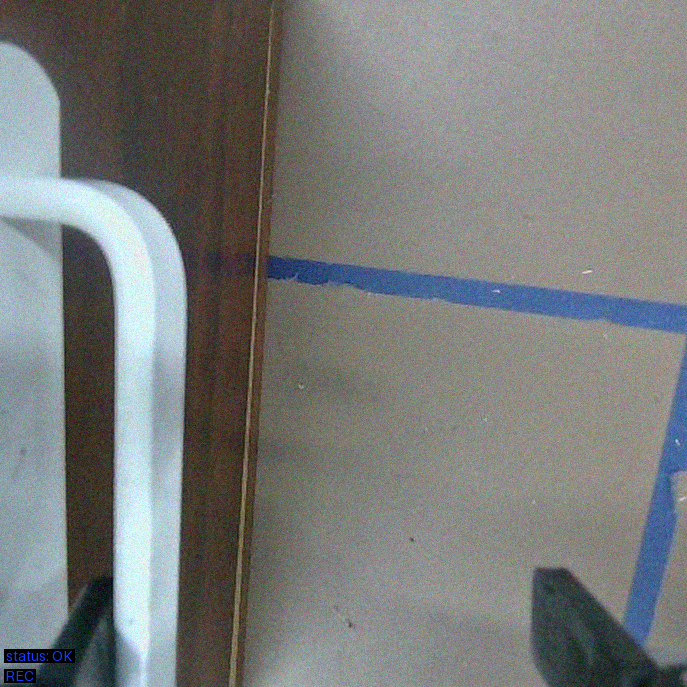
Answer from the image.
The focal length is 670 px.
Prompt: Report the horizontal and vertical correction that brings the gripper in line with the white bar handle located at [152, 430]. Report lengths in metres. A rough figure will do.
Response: Left by 0.03 m and up by 0.05 m.

